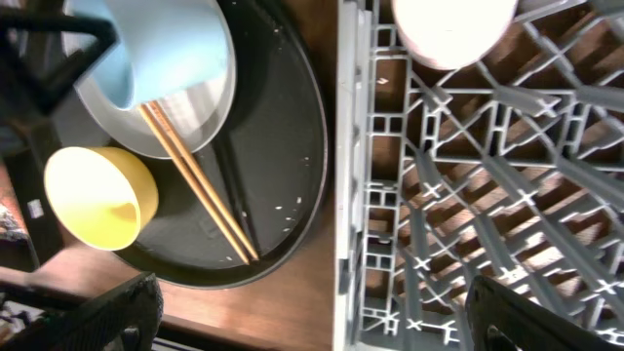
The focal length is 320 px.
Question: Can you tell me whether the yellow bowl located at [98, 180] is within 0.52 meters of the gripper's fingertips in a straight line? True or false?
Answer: true

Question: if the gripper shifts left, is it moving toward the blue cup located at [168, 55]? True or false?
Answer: true

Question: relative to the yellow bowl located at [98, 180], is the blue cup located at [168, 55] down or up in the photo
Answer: up

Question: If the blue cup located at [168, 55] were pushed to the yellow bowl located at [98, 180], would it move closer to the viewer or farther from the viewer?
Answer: farther

